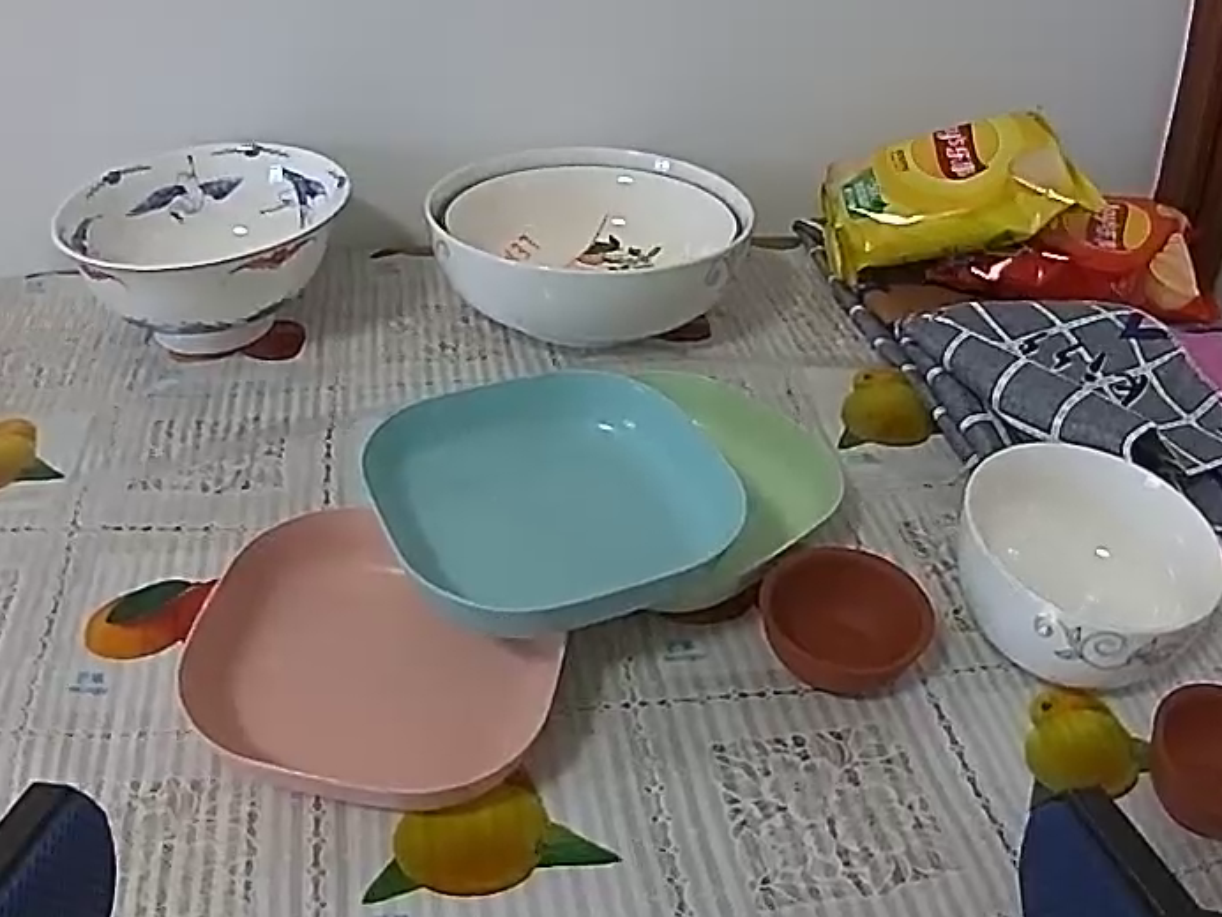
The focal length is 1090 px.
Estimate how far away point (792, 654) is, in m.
0.415
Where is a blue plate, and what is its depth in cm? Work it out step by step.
Position in the image: (544, 504)
Edges: (390, 541), (722, 457)
Span in the image = sqrt((722 - 390)**2 + (541 - 457)**2) = 342 px
Actual span ~ 14.1 cm
Depth = focal length * actual span / span in the image = 1090 * 14.1 / 342 = 44.9 cm
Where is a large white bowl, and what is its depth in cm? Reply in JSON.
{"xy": [603, 281], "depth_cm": 57.3}
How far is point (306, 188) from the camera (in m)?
0.659
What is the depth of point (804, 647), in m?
0.432
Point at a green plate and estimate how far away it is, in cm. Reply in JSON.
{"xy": [788, 472], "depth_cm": 52.0}
